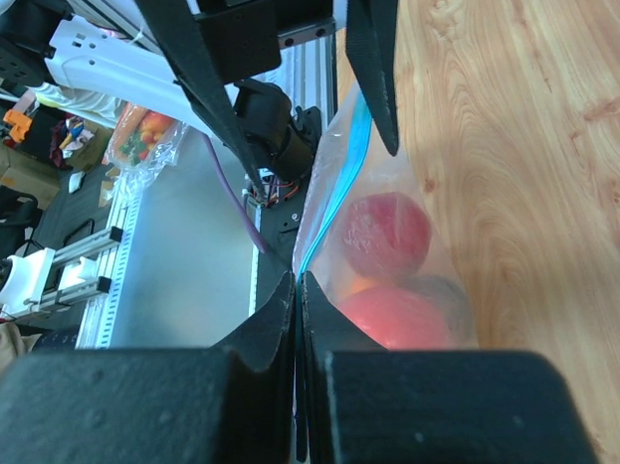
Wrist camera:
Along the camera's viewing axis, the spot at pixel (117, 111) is 1.849 meters out.
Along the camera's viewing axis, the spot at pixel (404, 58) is 0.527 meters out.
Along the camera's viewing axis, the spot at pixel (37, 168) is 3.616 meters out.
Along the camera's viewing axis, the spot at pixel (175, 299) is 0.619 meters out.
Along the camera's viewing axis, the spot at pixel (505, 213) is 0.373 meters out.
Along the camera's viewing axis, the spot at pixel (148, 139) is 0.820 meters out.
